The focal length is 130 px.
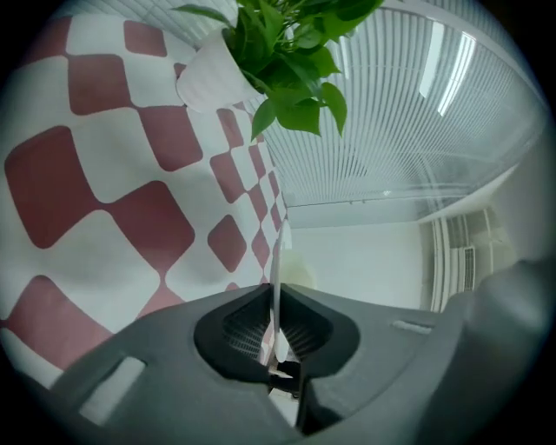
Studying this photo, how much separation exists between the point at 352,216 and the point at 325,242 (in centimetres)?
74.2

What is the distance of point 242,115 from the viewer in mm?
260

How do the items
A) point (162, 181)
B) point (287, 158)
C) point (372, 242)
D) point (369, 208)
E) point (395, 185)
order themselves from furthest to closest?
1. point (372, 242)
2. point (369, 208)
3. point (395, 185)
4. point (287, 158)
5. point (162, 181)

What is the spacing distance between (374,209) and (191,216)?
1419 millimetres

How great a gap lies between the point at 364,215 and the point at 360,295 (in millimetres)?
1363

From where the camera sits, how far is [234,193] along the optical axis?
229mm

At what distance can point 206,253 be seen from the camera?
0.161 meters

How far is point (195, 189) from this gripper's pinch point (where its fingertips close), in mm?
155

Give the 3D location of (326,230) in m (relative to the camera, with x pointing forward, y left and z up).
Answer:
(2.019, -0.802, -0.140)

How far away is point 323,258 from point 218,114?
7.119 ft

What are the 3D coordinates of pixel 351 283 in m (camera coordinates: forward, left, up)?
(1.814, -1.204, -0.992)

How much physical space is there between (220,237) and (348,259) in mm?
2158

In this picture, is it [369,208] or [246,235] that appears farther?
[369,208]

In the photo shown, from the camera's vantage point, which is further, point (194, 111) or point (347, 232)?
point (347, 232)

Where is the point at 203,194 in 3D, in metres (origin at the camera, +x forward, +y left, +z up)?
(0.165, 0.100, 0.038)

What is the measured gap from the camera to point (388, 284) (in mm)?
1595

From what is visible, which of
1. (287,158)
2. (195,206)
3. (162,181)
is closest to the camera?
(162,181)

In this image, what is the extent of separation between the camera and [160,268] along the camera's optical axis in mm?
102

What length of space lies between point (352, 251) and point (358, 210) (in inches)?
38.73

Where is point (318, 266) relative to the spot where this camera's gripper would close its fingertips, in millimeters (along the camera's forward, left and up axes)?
(1918, -683, -677)

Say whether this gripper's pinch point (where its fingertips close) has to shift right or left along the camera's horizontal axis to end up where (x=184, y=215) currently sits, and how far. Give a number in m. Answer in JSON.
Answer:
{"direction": "left", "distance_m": 0.116}

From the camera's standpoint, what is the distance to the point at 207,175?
0.171 meters

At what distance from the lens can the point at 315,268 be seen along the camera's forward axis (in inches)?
80.24

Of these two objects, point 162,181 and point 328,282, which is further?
point 328,282

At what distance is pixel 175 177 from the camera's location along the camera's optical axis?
0.408 ft

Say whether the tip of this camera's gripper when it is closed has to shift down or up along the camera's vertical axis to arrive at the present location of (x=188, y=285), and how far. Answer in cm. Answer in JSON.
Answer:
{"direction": "down", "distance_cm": 2.2}

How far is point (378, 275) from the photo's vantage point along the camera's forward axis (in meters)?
1.680
